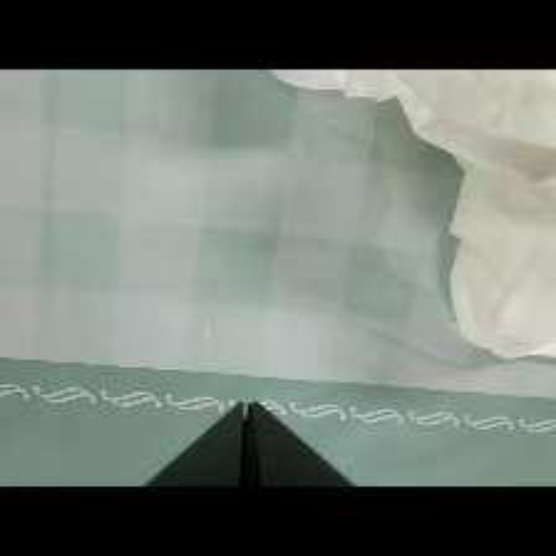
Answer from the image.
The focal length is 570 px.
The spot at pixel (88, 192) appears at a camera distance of 0.297 m.
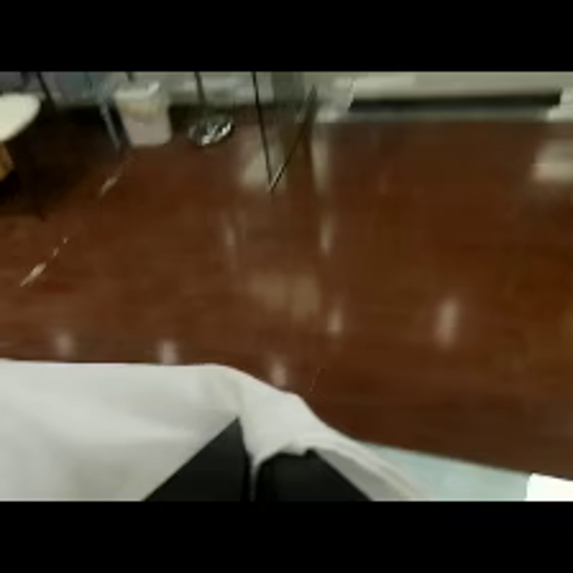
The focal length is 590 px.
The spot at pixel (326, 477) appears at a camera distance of 0.144 m.
